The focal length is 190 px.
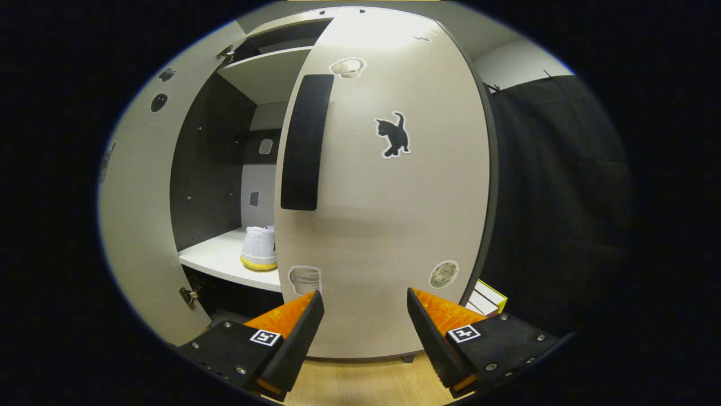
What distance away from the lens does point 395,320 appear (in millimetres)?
193

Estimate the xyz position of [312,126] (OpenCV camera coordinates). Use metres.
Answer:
(-0.039, -0.074, 0.126)

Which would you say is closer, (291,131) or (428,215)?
(291,131)

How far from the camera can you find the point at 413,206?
6.92 inches

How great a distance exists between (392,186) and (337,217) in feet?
0.21

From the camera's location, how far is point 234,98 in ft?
1.00

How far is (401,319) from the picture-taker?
7.61 inches

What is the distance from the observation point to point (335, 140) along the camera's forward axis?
161mm

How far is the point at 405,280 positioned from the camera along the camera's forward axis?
0.18m

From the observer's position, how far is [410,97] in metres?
0.16

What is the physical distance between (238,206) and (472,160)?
1.960 feet

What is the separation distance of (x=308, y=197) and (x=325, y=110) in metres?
0.08

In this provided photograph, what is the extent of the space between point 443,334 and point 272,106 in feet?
2.23

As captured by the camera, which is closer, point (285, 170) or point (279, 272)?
point (285, 170)

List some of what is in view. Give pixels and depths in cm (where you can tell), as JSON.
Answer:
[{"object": "cabinet", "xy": [141, 186]}, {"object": "black cat sticker", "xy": [394, 134], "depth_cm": 16.6}, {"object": "dark upright handle", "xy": [304, 144], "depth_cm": 12.8}, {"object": "inner shelf", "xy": [219, 262], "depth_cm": 22.1}]

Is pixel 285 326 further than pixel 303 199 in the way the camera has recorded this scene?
No

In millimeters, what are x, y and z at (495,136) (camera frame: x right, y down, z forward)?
(181, -108, 173)

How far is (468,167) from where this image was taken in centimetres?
17.6
